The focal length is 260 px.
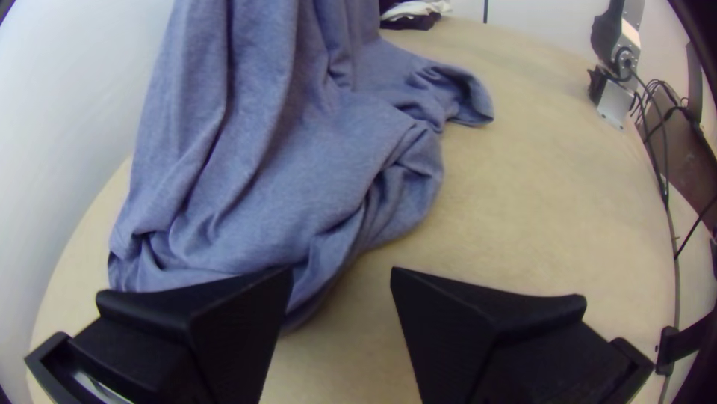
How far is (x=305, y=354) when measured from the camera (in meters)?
0.132

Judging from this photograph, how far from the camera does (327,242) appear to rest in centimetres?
12.4

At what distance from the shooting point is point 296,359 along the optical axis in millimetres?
131

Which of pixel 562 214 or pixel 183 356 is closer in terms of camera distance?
pixel 183 356

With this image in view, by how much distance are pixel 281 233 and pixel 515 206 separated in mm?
165

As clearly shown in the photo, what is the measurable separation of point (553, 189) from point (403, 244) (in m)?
0.143

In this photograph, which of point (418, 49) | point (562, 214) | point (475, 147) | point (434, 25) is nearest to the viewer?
point (562, 214)

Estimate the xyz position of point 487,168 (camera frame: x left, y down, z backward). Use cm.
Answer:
(-12.0, -3.1, -18.5)

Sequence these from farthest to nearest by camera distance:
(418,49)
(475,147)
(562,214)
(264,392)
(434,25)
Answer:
(434,25) > (418,49) > (475,147) > (562,214) > (264,392)

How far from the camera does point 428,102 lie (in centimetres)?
19.8

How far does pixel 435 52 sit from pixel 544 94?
17.3 cm

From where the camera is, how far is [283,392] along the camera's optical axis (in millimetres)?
120

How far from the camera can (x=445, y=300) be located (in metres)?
0.065

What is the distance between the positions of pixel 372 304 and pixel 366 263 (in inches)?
1.07

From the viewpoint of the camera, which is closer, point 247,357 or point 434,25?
point 247,357

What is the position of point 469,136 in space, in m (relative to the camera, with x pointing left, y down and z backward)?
(-0.118, -0.064, -0.208)

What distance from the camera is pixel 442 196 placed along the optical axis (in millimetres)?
178

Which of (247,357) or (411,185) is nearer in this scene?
(247,357)

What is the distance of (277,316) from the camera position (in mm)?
89

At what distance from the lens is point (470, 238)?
15.6 cm

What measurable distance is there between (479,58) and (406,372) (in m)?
0.401

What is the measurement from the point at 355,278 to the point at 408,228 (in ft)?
0.148

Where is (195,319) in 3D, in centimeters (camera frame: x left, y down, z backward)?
(2.9, 2.2, -4.2)
